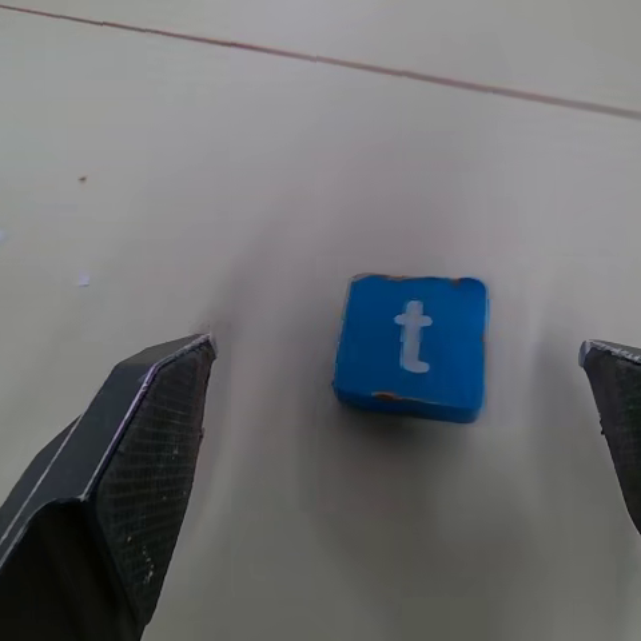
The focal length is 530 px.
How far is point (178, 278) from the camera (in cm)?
13.4
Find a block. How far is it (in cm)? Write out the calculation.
Pixel: (413, 337)
Edges: (340, 344), (484, 351)
Apparent size = √((484 - 340)² + (351 - 344)²) = 144 px
Real size ≈ 2.9 cm
Depth = focal length · real size / apparent size = 530 · 2.9 / 144 = 10.7 cm
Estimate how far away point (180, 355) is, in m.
0.087
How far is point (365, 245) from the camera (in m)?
0.135
